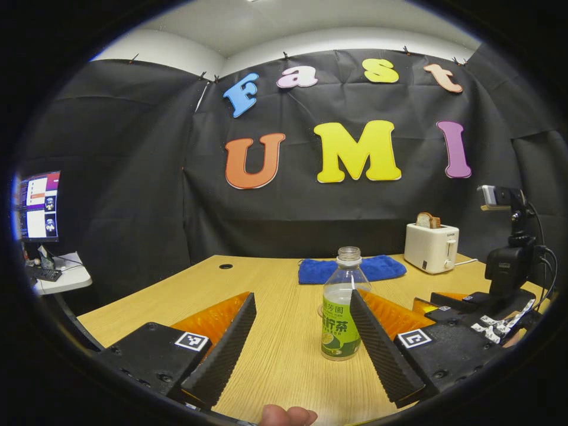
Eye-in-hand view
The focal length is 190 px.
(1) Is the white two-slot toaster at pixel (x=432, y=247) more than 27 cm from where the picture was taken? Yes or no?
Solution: Yes
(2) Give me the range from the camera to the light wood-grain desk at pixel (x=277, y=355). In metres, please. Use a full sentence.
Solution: Along the camera's viewing axis, the light wood-grain desk at pixel (x=277, y=355) is 0.212 m out.
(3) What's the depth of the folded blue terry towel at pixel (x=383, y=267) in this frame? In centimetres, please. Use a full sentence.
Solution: In this image, the depth of the folded blue terry towel at pixel (x=383, y=267) is roughly 50.5 cm.
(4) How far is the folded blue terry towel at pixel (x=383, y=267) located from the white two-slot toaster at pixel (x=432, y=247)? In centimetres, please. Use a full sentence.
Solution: distance from the folded blue terry towel at pixel (x=383, y=267) to the white two-slot toaster at pixel (x=432, y=247) is roughly 17.0 cm
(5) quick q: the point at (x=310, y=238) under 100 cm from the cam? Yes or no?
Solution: Yes
